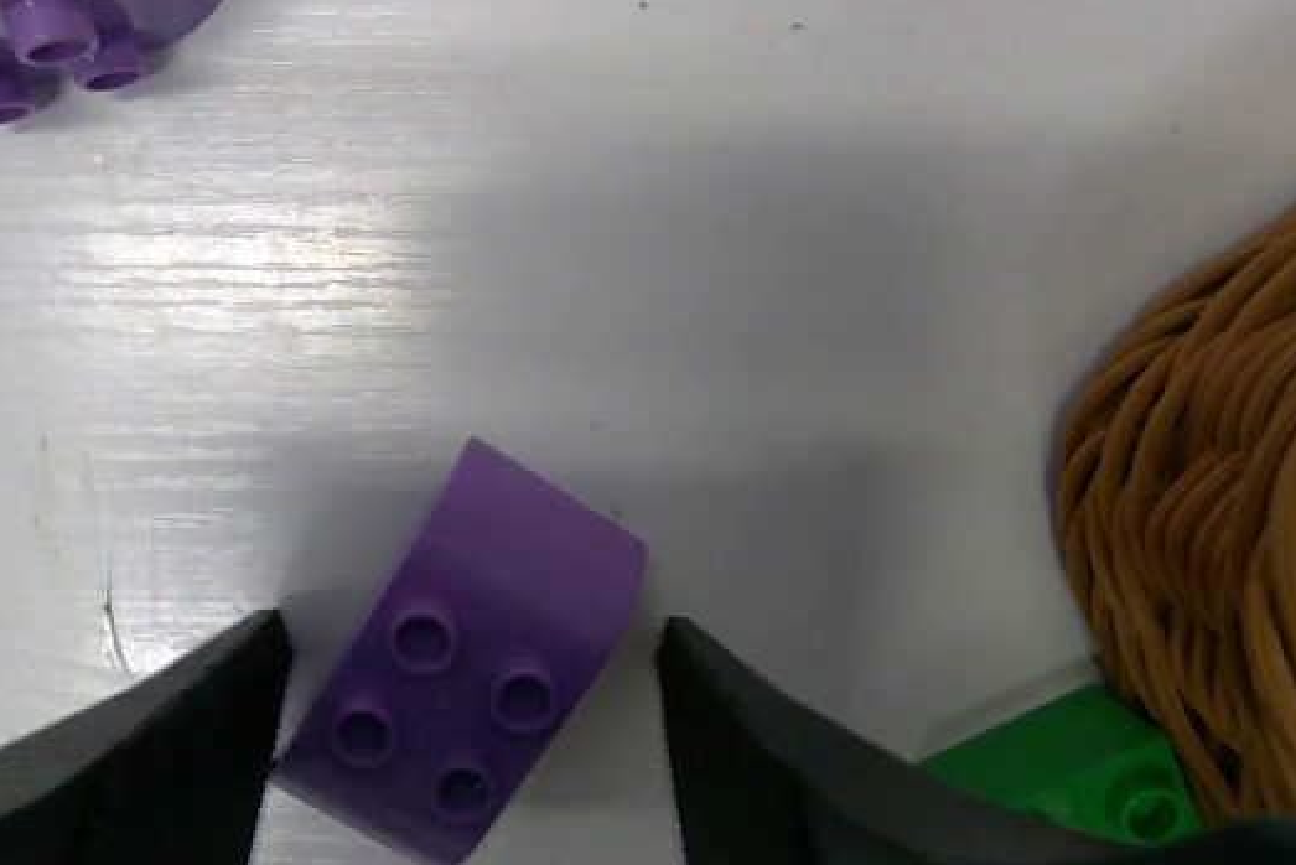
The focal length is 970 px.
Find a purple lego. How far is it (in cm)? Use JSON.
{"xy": [496, 623], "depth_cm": 13.0}
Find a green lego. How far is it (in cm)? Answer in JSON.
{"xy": [1081, 759], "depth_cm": 13.8}
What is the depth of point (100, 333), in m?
0.139
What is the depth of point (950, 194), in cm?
13.5
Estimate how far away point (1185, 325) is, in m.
0.131
